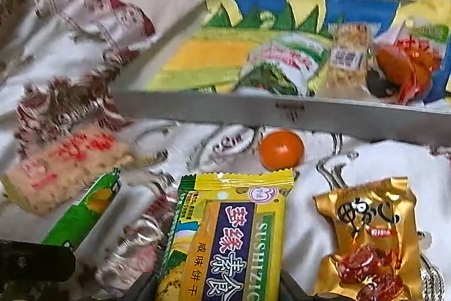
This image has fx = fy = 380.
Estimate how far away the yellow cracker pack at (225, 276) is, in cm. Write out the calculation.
Physical size ≈ 4.4 cm
Edge pixels: (161, 270), (278, 282)
Apparent size = sqrt((278 - 161)^2 + (282 - 270)^2) = 118 px
Distance = focal length * physical size / apparent size = 380 * 4.4 / 118 = 14.2 cm
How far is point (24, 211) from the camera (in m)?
0.269
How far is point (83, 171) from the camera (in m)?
0.287
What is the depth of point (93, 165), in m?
0.293
